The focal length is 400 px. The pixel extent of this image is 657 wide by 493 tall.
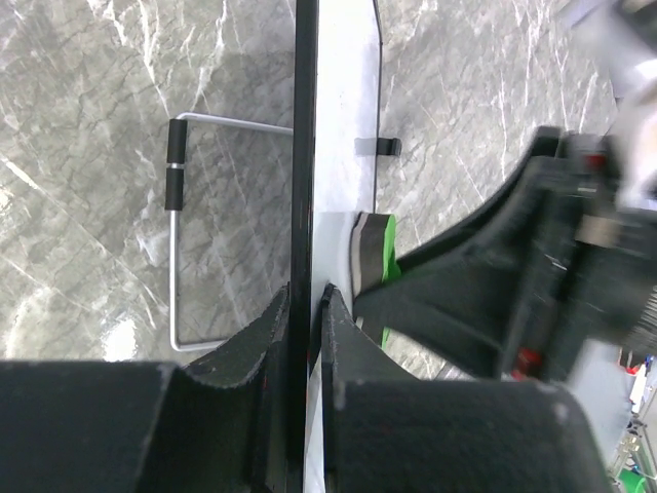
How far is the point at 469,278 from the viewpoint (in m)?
0.173

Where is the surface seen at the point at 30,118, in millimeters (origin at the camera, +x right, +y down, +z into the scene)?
(-155, -68, 207)

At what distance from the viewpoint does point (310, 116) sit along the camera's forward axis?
0.111 meters

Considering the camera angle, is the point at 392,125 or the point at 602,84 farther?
the point at 602,84

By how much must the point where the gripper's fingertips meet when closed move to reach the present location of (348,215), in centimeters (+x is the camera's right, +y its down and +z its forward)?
(1.6, -3.3, 3.5)

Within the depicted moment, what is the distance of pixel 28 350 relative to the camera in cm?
21.9

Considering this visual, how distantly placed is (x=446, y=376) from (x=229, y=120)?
0.261 m

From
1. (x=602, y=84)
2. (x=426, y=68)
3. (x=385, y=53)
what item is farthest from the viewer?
(x=602, y=84)

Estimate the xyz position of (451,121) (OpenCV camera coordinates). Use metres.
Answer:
(0.117, -0.120, 0.378)

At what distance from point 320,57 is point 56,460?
0.112 meters

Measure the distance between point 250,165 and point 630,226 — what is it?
0.718ft

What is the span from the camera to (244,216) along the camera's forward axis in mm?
278

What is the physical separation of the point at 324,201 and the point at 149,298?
0.170 meters

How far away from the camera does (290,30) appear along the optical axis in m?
0.279

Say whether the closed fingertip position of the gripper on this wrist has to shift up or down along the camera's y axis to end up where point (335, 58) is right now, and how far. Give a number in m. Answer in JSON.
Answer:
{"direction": "up", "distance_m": 0.082}

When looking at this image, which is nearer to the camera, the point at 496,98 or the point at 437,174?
the point at 437,174

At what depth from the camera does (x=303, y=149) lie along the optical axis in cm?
11.1

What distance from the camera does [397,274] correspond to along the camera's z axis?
0.704 feet

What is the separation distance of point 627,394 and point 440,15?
0.726 metres

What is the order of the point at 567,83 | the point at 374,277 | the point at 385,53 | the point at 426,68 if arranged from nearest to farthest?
the point at 374,277 → the point at 385,53 → the point at 426,68 → the point at 567,83

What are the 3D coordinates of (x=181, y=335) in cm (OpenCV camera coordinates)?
(-9.6, 5.7, 26.4)

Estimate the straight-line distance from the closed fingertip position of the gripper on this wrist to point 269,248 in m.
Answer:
0.148

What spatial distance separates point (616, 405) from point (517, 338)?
70.2 centimetres

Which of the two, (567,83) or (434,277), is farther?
(567,83)

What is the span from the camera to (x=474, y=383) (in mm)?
33

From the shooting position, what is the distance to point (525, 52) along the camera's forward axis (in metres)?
0.428

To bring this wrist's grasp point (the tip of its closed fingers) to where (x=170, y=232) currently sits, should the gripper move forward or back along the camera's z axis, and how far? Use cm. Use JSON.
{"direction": "forward", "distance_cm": 10.3}
